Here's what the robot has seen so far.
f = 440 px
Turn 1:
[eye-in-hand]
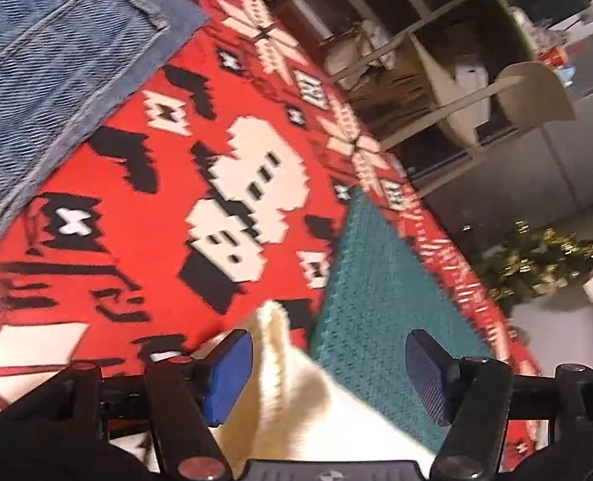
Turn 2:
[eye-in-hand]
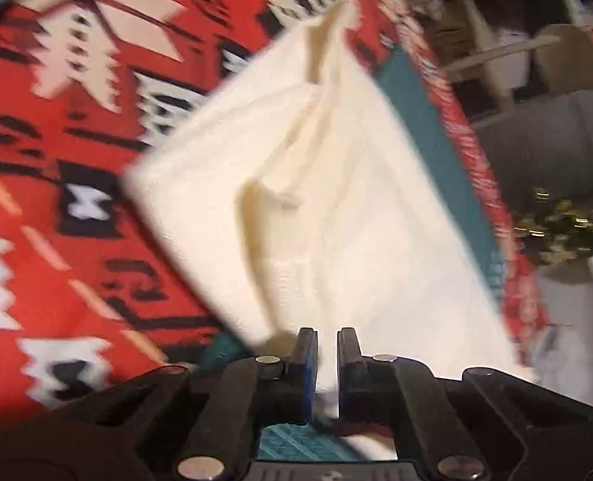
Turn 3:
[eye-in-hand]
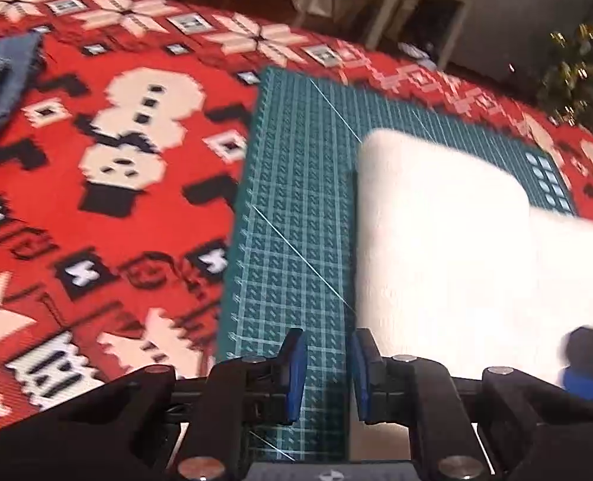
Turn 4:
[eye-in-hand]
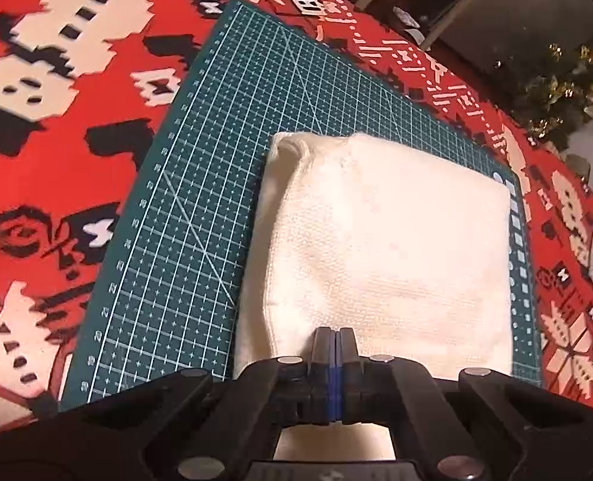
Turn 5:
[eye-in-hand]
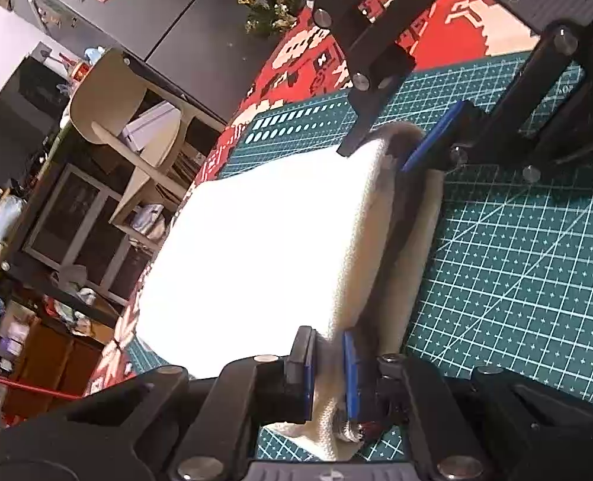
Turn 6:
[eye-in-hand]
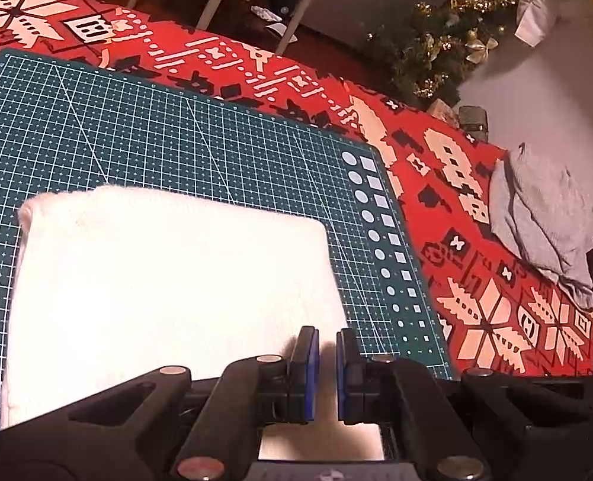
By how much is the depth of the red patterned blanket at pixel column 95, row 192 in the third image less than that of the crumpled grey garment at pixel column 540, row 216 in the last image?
193 millimeters.
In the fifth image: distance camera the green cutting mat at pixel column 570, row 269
Roughly 138 millimeters.
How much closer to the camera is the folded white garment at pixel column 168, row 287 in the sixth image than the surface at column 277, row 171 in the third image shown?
126 millimeters.
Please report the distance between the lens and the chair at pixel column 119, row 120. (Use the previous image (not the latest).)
Roughly 1182 millimeters.
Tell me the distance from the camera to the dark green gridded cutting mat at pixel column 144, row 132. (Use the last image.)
Roughly 249 millimeters.
